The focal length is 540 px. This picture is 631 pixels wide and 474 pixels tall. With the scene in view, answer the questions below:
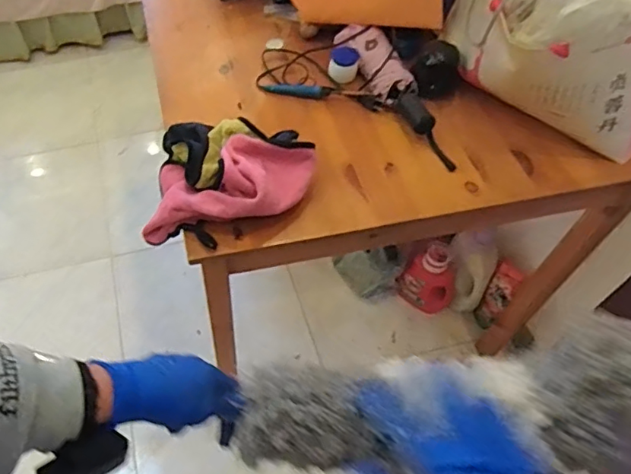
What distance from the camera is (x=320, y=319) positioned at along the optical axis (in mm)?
1535

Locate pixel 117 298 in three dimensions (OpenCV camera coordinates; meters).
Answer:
(-0.548, 0.169, 1.402)

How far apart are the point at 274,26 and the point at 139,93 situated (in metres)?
1.038

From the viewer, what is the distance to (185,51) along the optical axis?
0.966 meters

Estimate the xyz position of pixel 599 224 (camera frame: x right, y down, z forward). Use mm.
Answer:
(459, -21, 1003)

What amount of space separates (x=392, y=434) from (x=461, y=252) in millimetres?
957

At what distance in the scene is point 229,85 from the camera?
0.916 m

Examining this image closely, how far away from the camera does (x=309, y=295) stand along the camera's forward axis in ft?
5.021

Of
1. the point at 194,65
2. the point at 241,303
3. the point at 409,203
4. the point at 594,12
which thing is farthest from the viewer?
the point at 241,303

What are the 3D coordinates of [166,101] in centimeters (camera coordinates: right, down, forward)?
(-25.5, -22.9, 87.6)

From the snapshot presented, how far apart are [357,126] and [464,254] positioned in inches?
24.42

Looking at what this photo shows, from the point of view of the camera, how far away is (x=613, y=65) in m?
0.762

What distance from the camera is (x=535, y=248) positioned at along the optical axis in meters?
1.350

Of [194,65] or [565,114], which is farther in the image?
[194,65]

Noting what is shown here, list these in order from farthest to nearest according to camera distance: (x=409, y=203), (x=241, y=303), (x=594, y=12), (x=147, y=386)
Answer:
(x=241, y=303)
(x=409, y=203)
(x=594, y=12)
(x=147, y=386)

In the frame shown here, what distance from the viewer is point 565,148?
35.38 inches

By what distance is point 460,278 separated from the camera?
1.430 meters

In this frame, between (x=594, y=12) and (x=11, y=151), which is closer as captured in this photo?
(x=594, y=12)

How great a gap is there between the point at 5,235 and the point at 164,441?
2.877ft

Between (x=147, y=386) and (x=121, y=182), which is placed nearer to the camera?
(x=147, y=386)

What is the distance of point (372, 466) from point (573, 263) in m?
0.752

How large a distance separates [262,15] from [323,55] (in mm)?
177

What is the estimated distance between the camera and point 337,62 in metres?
0.927
